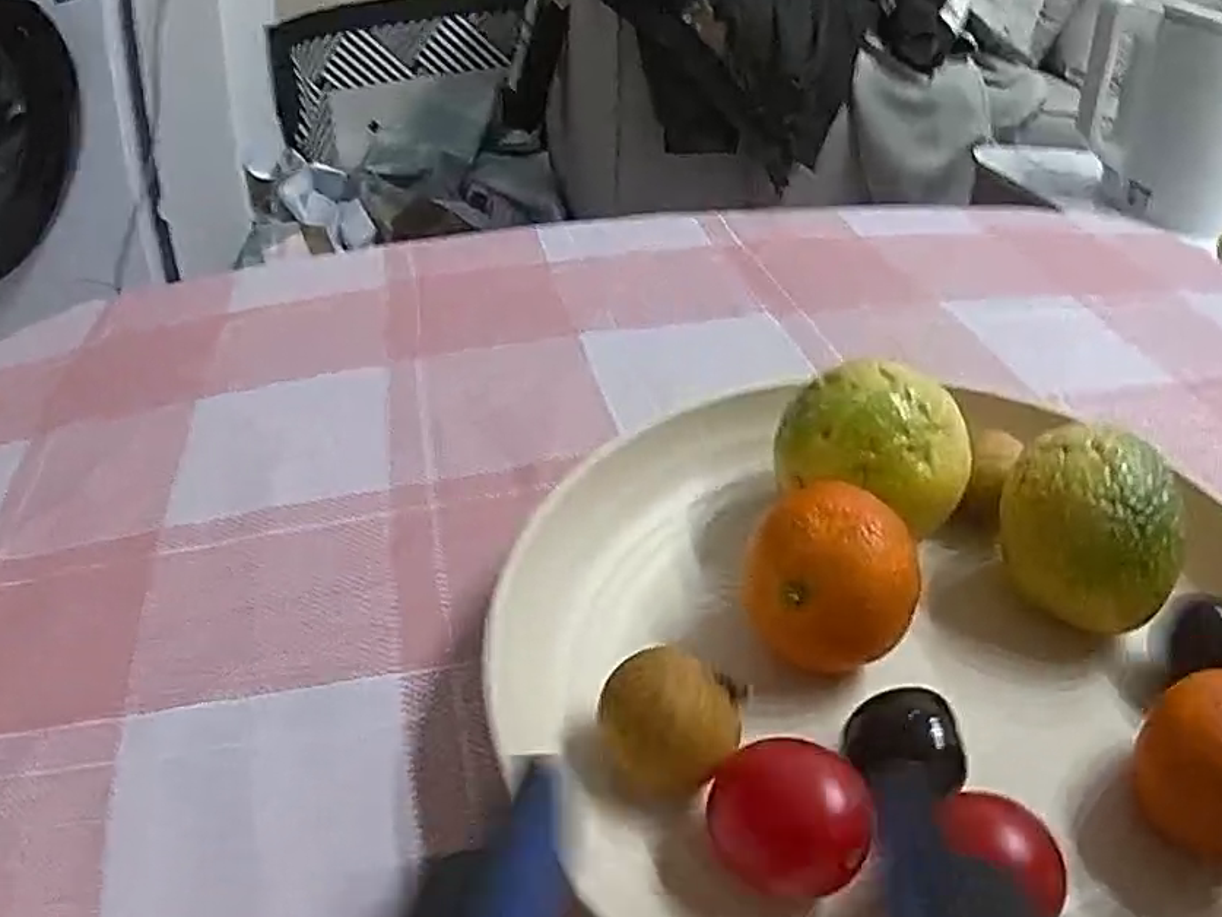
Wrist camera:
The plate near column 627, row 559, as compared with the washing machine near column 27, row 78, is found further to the right in the image.
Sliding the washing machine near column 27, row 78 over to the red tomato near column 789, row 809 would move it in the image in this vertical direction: down.
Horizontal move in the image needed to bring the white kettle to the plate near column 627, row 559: left.
